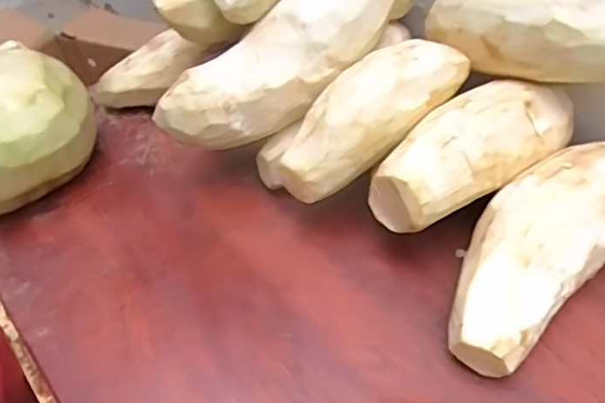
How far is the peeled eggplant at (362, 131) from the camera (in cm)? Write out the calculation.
Edge pixels: (285, 189), (447, 46)
Real size ≈ 14.8 cm
Size in the image = sqrt((447 - 285)^2 + (189 - 46)^2) = 216 px
Focal length ≈ 560 px
Depth = focal length * real size / size in the image = 560 * 14.8 / 216 = 38.4 cm
